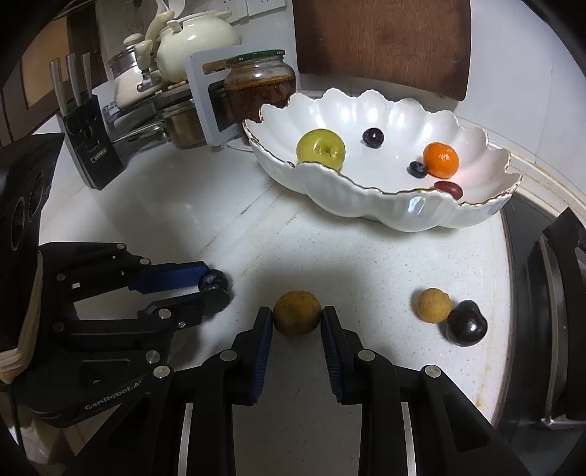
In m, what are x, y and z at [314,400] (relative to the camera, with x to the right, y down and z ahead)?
(0.010, 0.081, 0.104)

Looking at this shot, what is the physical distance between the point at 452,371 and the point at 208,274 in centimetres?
17.2

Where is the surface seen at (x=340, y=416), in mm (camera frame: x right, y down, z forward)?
(24, 88, 97)

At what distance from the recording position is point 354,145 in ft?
0.87

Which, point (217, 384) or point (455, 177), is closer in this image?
point (217, 384)

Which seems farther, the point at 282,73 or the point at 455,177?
the point at 282,73

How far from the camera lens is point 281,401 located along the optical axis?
4.13 inches

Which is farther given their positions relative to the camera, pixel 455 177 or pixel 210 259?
pixel 455 177

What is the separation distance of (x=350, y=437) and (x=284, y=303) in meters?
0.09

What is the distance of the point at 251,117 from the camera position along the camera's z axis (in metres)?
0.27

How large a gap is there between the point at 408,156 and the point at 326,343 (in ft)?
0.83

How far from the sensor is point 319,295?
0.482ft

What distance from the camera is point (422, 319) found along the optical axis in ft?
0.40

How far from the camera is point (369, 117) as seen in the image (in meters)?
0.28

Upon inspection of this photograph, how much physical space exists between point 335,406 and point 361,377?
0.159 feet

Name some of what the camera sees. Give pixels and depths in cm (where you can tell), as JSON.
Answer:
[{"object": "green apple", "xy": [321, 149], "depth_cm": 19.2}, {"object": "blueberry", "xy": [418, 169], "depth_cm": 20.4}, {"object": "wooden board", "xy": [381, 40]}, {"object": "tangerine", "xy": [440, 160], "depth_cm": 19.4}, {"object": "red date", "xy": [449, 189]}, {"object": "sauce jar", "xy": [261, 86], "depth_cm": 22.9}]

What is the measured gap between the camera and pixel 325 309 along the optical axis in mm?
117

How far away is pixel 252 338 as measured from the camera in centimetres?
9.1
